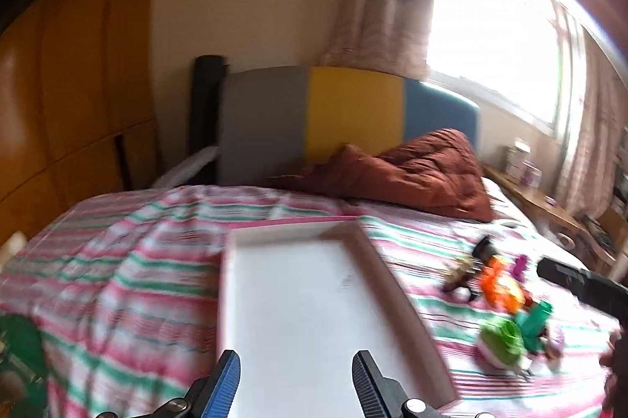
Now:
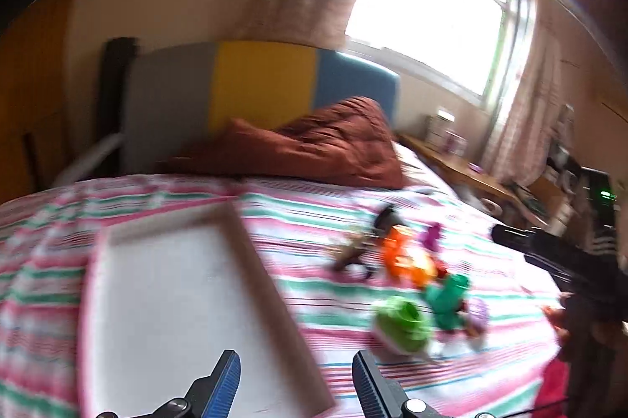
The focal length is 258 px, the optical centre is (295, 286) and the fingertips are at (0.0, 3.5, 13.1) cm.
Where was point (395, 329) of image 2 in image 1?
[497, 344]
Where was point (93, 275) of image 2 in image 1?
[225, 272]
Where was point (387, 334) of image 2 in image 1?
[489, 349]
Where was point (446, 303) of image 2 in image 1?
[531, 328]
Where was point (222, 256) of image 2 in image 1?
[348, 269]
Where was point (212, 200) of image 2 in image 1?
[331, 218]
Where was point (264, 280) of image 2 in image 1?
[395, 294]
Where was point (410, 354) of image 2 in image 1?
[506, 368]
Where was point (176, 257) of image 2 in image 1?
[305, 265]
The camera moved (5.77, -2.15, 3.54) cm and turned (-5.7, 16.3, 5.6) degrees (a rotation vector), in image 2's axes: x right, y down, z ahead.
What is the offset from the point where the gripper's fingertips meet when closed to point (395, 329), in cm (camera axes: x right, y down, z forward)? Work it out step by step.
In image 1: (497, 344)
Lens distortion: too large to triangulate
Depth ≈ 23.2 cm
Right of the camera ≈ 9.5 cm
Down from the camera ≈ 4.2 cm
Offset = (right, down, depth) - fingertips = (9.5, 4.2, 23.2) - (0.0, 3.5, 13.1) = (9.5, 0.7, 10.1) cm
Would closing now pinch that exact spot? no
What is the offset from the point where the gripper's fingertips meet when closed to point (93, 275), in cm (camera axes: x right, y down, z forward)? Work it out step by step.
In image 1: (225, 272)
Lens distortion: too large to triangulate
Depth ≈ 20.7 cm
Right of the camera ≈ -21.1 cm
Down from the camera ≈ -1.1 cm
Offset = (right, down, depth) - fingertips = (-21.1, -1.1, 20.7) - (0.0, 3.5, 13.1) = (-21.1, -4.6, 7.6) cm
Would closing now pinch that exact spot? no
